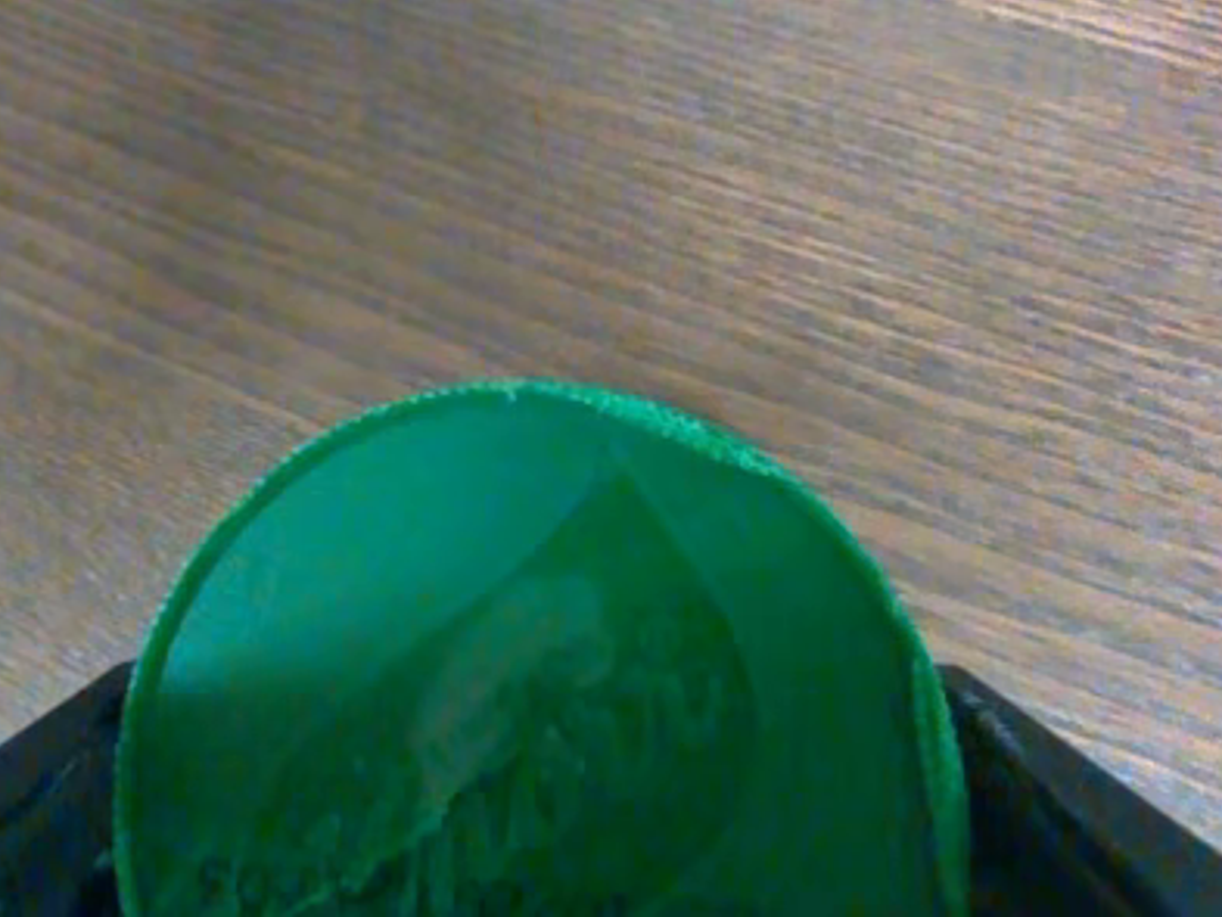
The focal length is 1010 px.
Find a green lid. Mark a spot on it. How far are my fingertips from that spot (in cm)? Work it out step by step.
Where the fingertips would meet: at (523, 725), depth ≈ 9.5 cm
Green lid: at (539, 685), depth ≈ 7.6 cm
Forward = object depth - fingertip depth = 7.6 - 9.5 = -1.9 cm
Right of the fingertips ≈ 0.1 cm
Down from the fingertips ≈ -1.0 cm
Total distance = √(forward² + right² + down²) = √((-1.9)² + 0.1² + (-1.0)²) = 2.1 cm
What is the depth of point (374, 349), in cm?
17.3
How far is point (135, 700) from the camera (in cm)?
7.7
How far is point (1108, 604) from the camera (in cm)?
14.8
